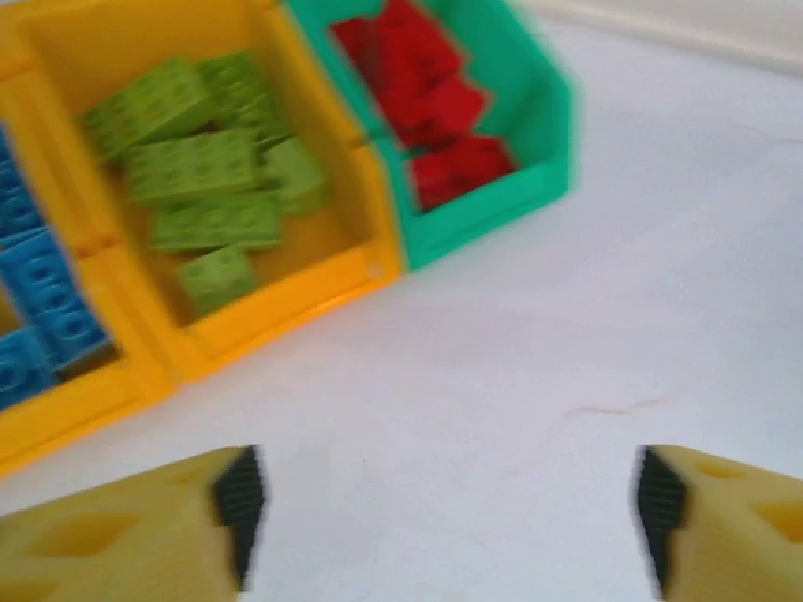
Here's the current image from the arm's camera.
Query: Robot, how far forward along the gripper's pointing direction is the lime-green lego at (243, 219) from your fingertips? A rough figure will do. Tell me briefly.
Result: Still 20 cm.
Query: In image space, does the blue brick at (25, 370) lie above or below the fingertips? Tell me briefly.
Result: In the camera image, the blue brick at (25, 370) is above the fingertips.
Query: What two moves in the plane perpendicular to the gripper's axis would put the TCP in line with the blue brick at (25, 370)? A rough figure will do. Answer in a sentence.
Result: The in-plane displacement from the gripper axis to the blue brick at (25, 370) amounts to 19 cm to the left and 7 cm down.
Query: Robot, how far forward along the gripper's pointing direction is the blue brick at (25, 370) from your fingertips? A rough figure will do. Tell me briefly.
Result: Still 12 cm.
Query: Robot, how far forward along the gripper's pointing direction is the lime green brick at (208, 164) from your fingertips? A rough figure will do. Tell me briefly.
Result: Still 20 cm.
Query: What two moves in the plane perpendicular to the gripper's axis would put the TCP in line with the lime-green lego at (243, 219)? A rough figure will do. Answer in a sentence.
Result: It's 11 cm to the left and 3 cm down.
